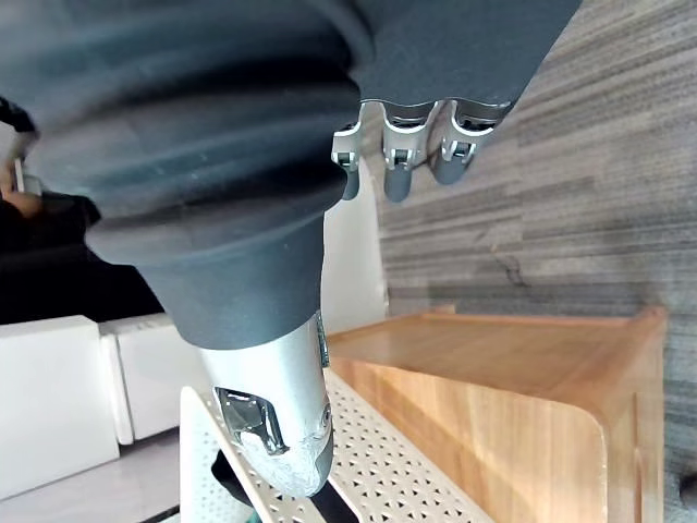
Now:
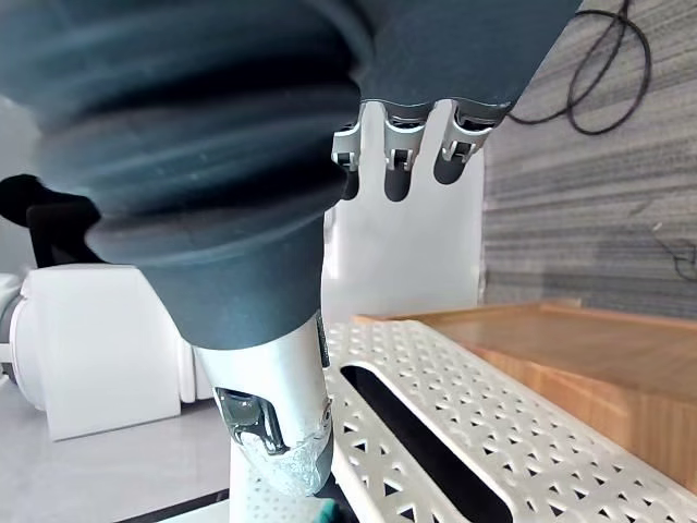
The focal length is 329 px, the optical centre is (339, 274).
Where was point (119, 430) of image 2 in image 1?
[62, 480]
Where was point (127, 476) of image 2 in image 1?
[80, 513]
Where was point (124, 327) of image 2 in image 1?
[56, 385]
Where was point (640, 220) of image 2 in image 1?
[483, 243]
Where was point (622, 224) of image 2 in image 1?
[472, 247]
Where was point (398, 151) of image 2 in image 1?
on the gripper
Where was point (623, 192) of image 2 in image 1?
[470, 223]
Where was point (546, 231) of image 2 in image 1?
[425, 254]
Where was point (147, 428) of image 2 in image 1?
[90, 474]
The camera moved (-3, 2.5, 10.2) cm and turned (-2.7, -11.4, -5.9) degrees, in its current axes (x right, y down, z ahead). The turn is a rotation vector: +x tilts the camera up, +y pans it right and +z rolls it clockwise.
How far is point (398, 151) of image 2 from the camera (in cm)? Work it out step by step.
Match in image 1: it moves with the camera, so can't triangulate
Estimated depth ≈ 16.9 cm
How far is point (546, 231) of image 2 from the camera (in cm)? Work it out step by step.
Match in image 1: (425, 254)
Lens distortion: small
Corrected for the turn = (425, 254) rotated by (2.7, 11.4, 5.9) degrees = (503, 249)
Shift in x = 503 - 546 = -43 px
Pixels from centre = 503 - 339 = 164 px
Depth = (focal length × move right - pixels from centre × move ahead) / shift = (329 × (-3) - 164 × 10.2) / (-43) = (-987 - 1672.8) / (-43) = -2659.8 / (-43) = 61.9 cm
